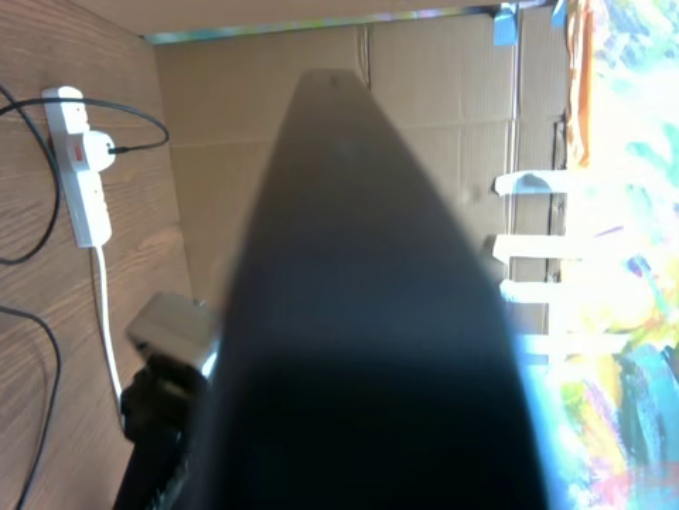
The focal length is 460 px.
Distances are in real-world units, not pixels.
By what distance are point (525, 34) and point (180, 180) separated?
785 mm

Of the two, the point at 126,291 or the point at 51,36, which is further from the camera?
the point at 126,291

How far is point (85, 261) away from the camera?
1.997 feet

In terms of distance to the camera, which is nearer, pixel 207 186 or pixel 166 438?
pixel 166 438

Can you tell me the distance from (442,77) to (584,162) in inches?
14.22

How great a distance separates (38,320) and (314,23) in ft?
2.423

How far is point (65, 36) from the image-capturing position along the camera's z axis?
23.54 inches

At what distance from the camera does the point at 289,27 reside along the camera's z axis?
3.040ft

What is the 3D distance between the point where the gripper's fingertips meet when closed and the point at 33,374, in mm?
517

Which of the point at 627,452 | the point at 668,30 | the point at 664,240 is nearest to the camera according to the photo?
the point at 668,30

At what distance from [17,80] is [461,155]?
817 millimetres

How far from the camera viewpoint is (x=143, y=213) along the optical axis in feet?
2.688

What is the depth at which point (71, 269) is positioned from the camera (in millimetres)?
571

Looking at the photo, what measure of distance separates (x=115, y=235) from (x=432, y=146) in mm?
662

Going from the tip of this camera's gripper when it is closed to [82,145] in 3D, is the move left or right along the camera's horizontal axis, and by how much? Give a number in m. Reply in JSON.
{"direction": "left", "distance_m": 0.308}

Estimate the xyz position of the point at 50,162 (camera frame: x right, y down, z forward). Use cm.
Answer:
(-36.1, -11.6, 54.2)

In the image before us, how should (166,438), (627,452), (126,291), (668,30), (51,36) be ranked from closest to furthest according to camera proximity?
(166,438) → (51,36) → (126,291) → (668,30) → (627,452)

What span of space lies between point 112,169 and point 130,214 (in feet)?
0.288

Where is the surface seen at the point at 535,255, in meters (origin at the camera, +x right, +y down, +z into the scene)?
(0.441, 0.002, 1.084)

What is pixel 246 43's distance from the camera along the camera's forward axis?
3.081 ft

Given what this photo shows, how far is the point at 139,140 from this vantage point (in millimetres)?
829

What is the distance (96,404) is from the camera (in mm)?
607

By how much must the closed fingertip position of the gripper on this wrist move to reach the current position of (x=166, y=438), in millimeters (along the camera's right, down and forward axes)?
(-71, 51, 111)

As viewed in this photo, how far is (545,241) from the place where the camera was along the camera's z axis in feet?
3.531

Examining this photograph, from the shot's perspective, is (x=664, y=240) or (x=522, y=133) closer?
(x=522, y=133)

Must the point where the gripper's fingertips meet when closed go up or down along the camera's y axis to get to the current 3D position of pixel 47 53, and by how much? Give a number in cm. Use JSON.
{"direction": "up", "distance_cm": 29.1}

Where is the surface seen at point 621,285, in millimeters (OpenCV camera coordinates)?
(650, 71, 1120)
